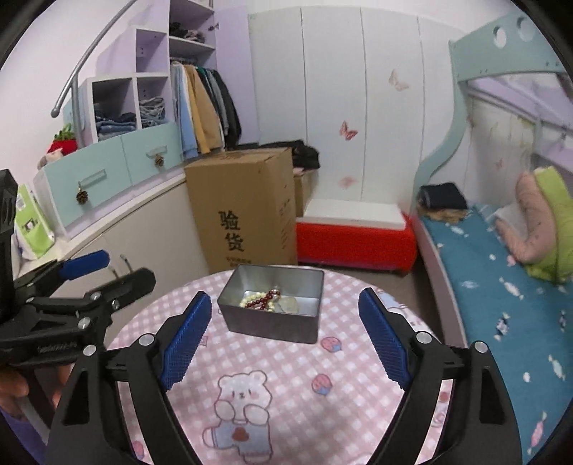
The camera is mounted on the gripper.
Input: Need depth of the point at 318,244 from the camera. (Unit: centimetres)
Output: roughly 138.6 cm
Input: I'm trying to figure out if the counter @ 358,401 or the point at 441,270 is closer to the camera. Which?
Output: the counter @ 358,401
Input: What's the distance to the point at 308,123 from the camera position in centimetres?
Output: roughly 135.3 cm
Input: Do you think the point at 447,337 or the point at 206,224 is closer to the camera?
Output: the point at 447,337
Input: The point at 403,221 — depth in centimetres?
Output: roughly 122.4 cm
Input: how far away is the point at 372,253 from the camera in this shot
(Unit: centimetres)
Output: roughly 131.1 cm
